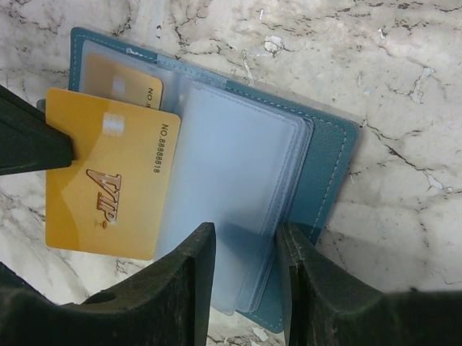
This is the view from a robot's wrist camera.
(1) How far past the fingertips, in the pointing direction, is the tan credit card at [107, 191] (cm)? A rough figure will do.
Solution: Roughly 2 cm.
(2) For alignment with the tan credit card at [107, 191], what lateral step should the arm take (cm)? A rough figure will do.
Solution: Left 7 cm.
